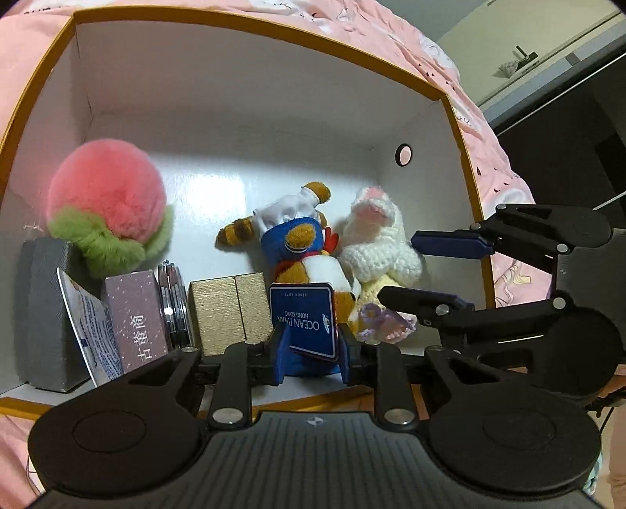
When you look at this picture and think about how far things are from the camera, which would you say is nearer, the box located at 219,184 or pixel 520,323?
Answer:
It's pixel 520,323.
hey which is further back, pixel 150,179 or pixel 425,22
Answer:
Pixel 425,22 is farther.
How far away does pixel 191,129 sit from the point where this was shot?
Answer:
It's 21.9 centimeters away.
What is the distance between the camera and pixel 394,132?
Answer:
Maybe 27.0 centimeters.
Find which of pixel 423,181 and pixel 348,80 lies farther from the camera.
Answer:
Pixel 423,181 sits farther back.
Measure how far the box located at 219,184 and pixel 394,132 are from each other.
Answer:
I get 18.0 centimeters.
